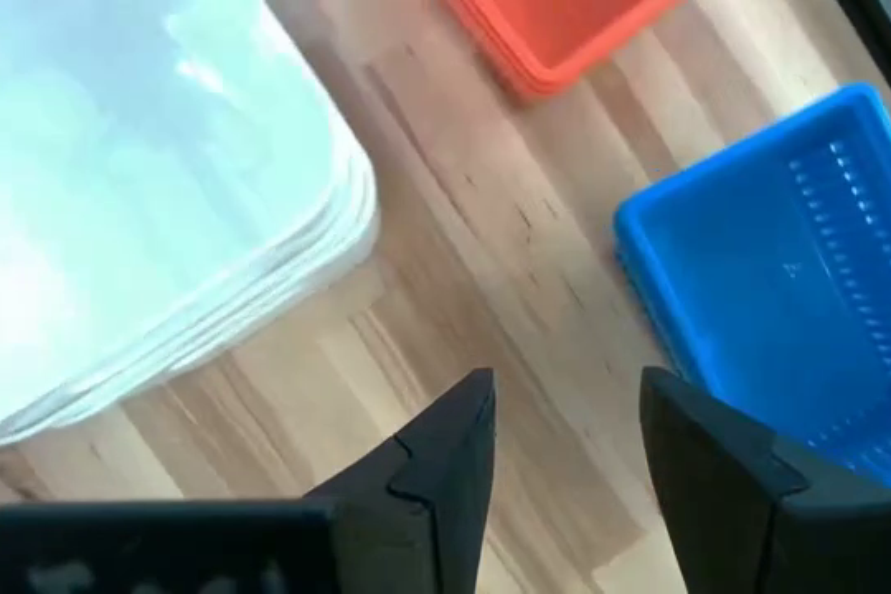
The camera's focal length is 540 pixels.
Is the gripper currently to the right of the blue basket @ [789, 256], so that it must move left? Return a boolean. false
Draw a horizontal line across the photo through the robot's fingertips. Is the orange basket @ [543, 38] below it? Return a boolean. False.
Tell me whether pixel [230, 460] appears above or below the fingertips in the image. Pixel [230, 460] appears below the fingertips in the image.
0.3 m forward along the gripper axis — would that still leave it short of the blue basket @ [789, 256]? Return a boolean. false
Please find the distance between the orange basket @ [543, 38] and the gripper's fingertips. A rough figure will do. I'd put it at 21 cm.
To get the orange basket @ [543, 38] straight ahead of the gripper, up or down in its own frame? Move the gripper up.
